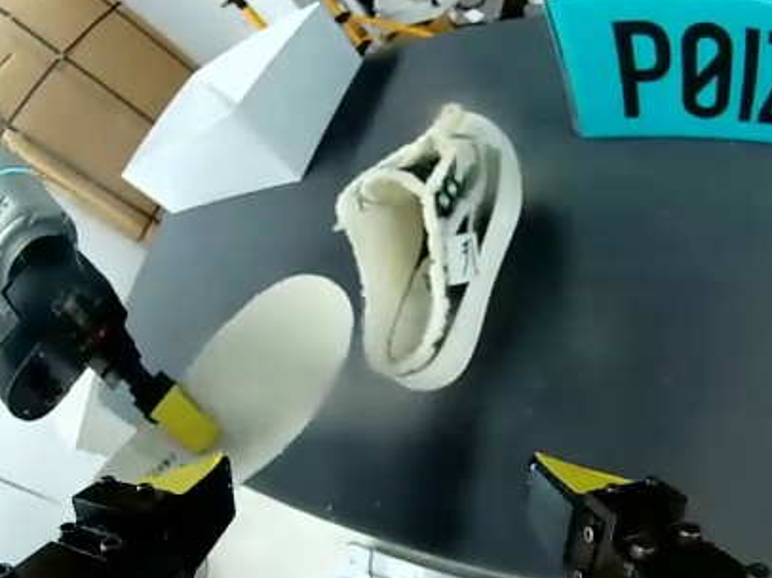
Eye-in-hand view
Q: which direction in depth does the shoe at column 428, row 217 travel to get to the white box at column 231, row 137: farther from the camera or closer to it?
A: farther
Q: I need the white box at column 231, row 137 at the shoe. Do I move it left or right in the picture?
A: right
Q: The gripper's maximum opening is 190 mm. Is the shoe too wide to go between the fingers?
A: no
